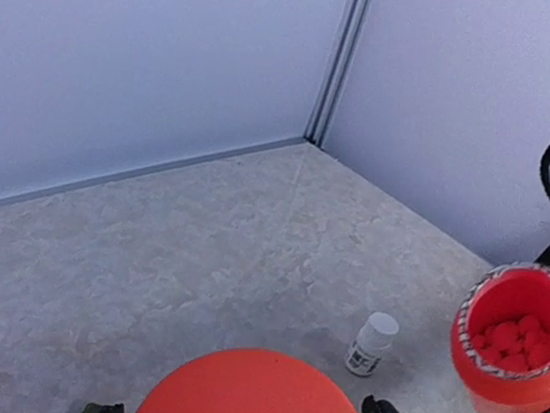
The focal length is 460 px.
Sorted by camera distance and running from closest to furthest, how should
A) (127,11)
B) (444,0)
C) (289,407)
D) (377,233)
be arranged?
1. (289,407)
2. (127,11)
3. (377,233)
4. (444,0)

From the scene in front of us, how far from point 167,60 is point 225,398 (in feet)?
1.81

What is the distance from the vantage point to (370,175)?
34.52 inches

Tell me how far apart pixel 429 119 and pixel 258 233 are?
0.40 m

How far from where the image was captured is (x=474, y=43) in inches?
26.60

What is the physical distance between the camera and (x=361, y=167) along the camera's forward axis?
0.89 m

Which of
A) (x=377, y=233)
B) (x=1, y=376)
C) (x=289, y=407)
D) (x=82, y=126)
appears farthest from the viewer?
(x=377, y=233)

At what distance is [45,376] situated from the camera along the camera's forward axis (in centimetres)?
31.1

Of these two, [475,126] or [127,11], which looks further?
[475,126]

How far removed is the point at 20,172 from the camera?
19.44 inches

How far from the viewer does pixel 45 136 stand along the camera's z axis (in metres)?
0.50

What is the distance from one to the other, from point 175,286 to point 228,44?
36.9 cm

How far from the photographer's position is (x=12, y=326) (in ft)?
1.10

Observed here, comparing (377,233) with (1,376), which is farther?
(377,233)

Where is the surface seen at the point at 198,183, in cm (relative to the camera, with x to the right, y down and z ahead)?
(-10.4, -3.2, 61.9)

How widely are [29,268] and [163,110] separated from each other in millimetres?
304

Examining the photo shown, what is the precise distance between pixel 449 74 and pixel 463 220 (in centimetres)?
25.3

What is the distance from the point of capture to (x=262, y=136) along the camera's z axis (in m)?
0.81

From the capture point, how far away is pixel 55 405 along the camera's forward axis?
0.959ft

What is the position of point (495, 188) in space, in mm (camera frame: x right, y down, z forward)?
(372, -29, 713)

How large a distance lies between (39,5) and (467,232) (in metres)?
0.73

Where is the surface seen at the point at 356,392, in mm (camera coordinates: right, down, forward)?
(77, 170, 392)

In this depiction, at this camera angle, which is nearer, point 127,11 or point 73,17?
point 73,17
